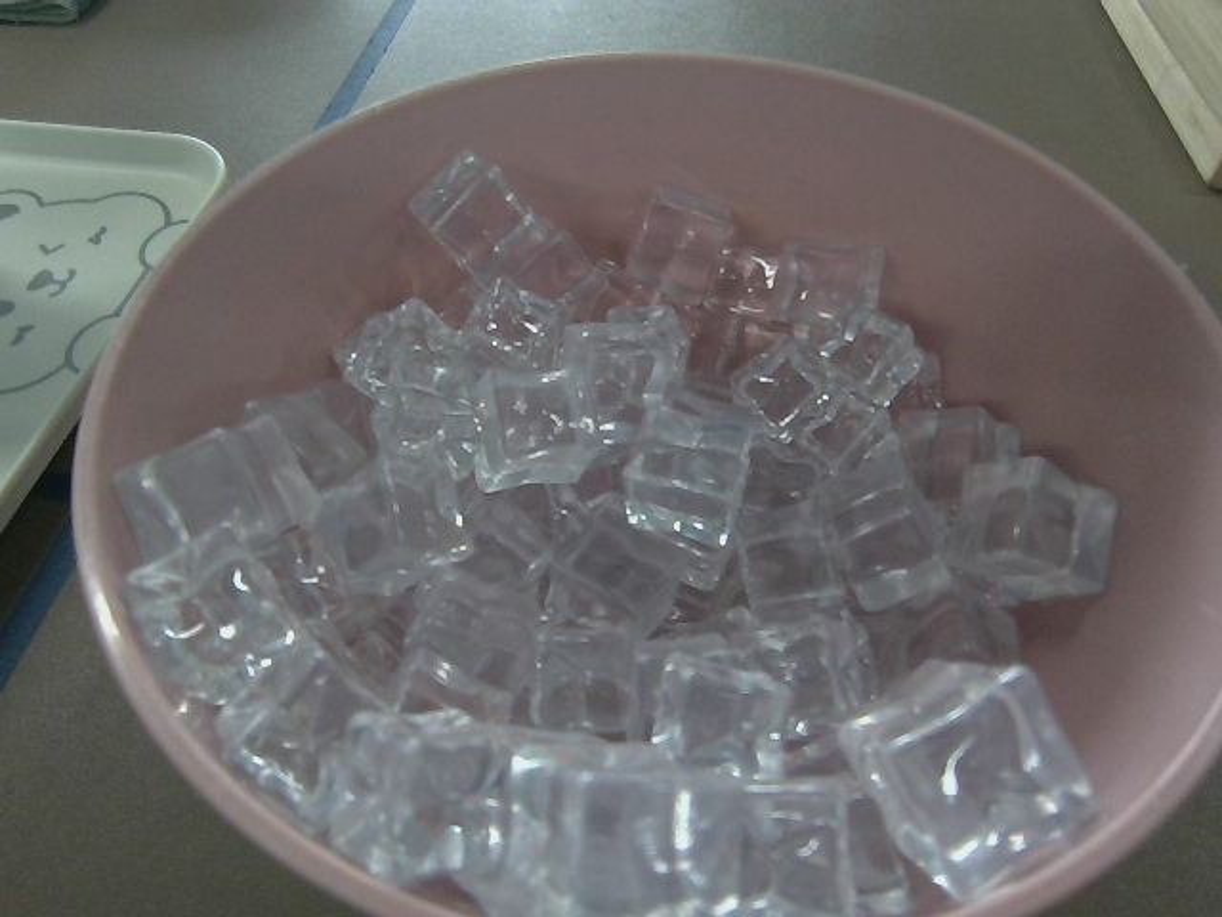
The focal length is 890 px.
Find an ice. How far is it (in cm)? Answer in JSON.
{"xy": [1003, 755], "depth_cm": 12.5}
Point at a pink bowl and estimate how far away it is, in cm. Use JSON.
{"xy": [1058, 316], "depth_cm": 19.5}
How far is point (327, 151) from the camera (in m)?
0.20
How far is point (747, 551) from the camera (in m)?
0.20
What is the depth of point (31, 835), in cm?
19.8
